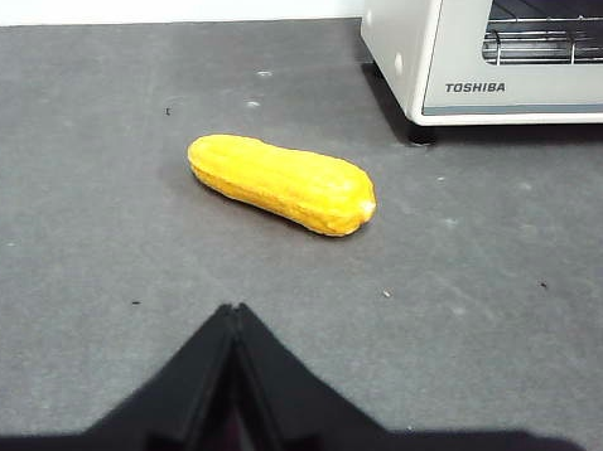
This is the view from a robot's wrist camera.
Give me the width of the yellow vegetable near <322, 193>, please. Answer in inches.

1.6

